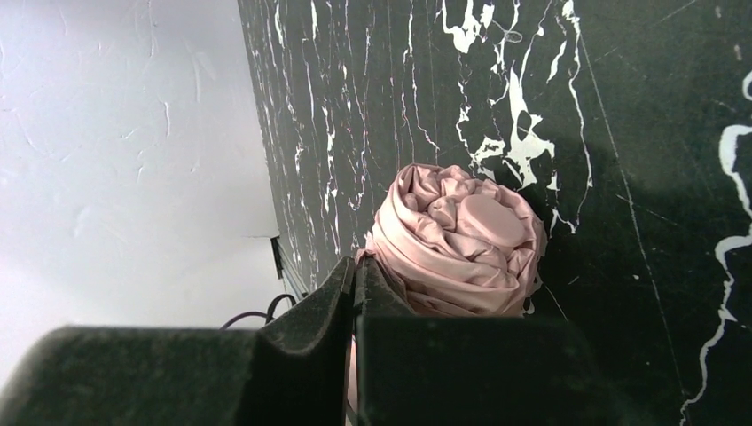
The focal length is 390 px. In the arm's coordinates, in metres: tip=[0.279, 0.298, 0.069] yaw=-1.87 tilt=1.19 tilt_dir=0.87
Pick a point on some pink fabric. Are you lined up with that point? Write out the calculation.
Pink fabric: at (455, 241)
Where the gripper would land if it went straight down: (475, 231)
Offset right in the image: about 0.032 m, after correcting for the viewing angle (in raw pixels, the point is left of the landing spot)
Offset up in the image: about 0.022 m, after correcting for the viewing angle (in raw pixels, the point is below the landing spot)
Image right, in the arm's axes = (cos(yaw), sin(yaw)) = (cos(-1.87), sin(-1.87)) = (-0.295, -0.956)
Image up, in the arm's axes = (-sin(yaw), cos(yaw)) = (0.956, -0.295)
Move = offset right * image right + offset up * image up = 0.032 * (-0.295, -0.956) + 0.022 * (0.956, -0.295) = (0.012, -0.037) m
Target = tip + move = (0.279, 0.298) + (0.012, -0.037) = (0.291, 0.261) m
Distance to move = sqrt(0.012^2 + (-0.037)^2) = 0.039 m
Lined up (within 0.02 m)? 0.039 >= 0.02, so no
